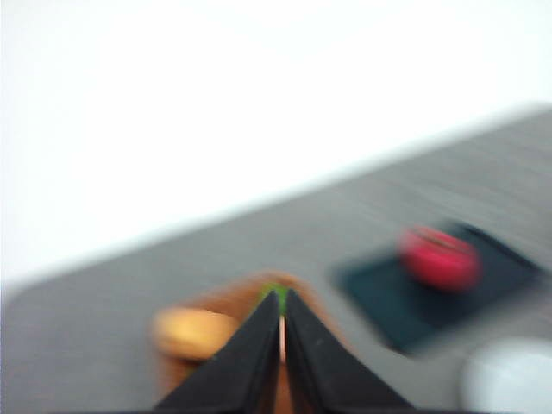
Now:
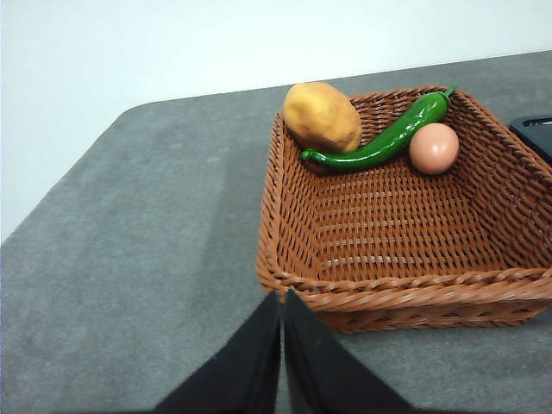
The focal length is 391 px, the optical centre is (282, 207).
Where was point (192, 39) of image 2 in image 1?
[35, 223]
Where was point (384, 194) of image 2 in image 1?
hidden
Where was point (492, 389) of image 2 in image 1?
out of view
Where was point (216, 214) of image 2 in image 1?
out of view
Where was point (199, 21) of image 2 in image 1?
[40, 207]
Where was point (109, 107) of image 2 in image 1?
out of view
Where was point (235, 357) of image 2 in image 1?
on the gripper
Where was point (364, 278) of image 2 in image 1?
out of view
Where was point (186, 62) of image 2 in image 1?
[32, 243]
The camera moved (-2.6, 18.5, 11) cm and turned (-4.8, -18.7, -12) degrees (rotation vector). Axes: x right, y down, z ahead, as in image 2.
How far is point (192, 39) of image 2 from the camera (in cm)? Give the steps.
Match in image 1: (35, 223)
Lens distortion: small
With the camera's turn undone = (35, 223) rotated by (4.8, 18.7, 12) degrees = (191, 157)
Parallax in y = 157 - 39 = 118 px
Pixels from centre = 157 - 207 = -50 px
Depth = (focal length * move down - pixels from centre * move ahead) / parallax = (391 * 18.5 - (-50) * 11) / 118 = (7233.5 - (-550)) / 118 = 7783.5 / 118 = 66.0 cm
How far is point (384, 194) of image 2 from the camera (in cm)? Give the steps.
Match in image 1: hidden, so can't triangulate
Depth ~ 35.4 cm
